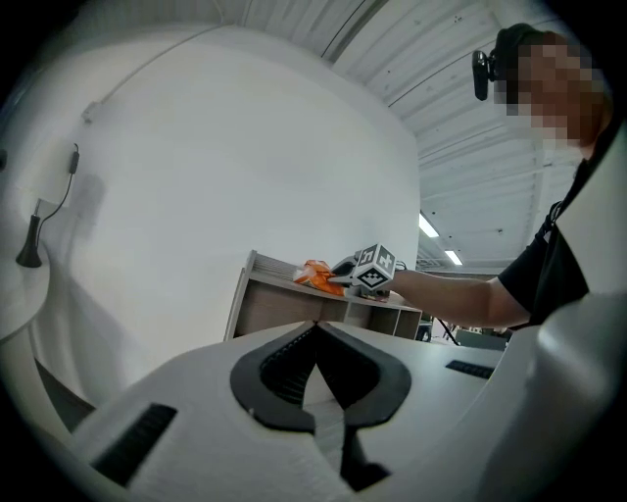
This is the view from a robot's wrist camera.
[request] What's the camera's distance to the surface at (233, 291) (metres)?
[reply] 0.411 meters.
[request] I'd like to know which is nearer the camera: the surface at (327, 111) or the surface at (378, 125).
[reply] The surface at (327, 111).
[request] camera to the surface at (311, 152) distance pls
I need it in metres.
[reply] 0.555 meters.
